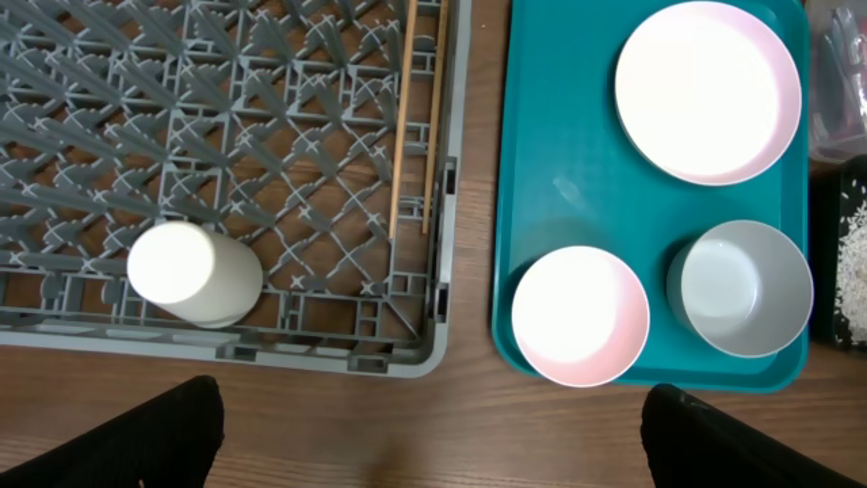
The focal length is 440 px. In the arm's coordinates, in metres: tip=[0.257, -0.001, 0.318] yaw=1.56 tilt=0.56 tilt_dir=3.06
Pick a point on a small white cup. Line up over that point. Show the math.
Small white cup: at (190, 271)
Going straight down, the gripper lands at: (416, 317)
Offset right in the picture ≈ -0.150 m
Offset up in the picture ≈ 0.034 m
Picture right, in the arm's axes = (cos(yaw), sin(yaw)) = (cos(1.56), sin(1.56)) = (0.011, 1.000)
Picture up, in the arm's axes = (-sin(yaw), cos(yaw)) = (-1.000, 0.011)
Move = offset right × picture right + offset up × picture up = -0.150 × (0.011, 1.000) + 0.034 × (-1.000, 0.011) = (-0.036, -0.150) m
Target = tip + move = (0.257, -0.001) + (-0.036, -0.150) = (0.221, -0.151) m
Distance to move = √((-0.036)² + (-0.150)²) = 0.154 m
Lined up before moving (within 0.02 m)? 0.154 ≥ 0.02, so no
